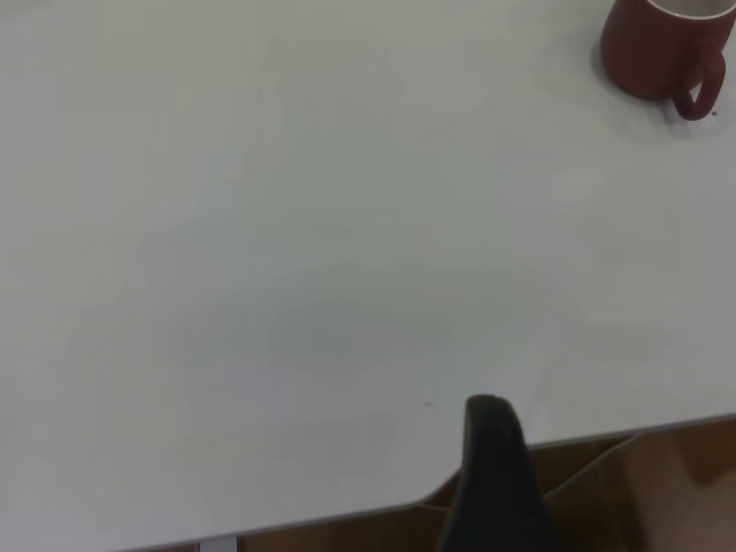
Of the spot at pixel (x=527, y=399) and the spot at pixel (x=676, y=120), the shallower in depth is the spot at pixel (x=527, y=399).
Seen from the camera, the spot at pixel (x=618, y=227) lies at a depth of 55 cm.
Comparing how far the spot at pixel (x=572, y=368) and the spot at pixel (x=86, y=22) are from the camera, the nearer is the spot at pixel (x=572, y=368).
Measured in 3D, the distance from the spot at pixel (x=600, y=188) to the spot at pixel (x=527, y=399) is 19 cm.
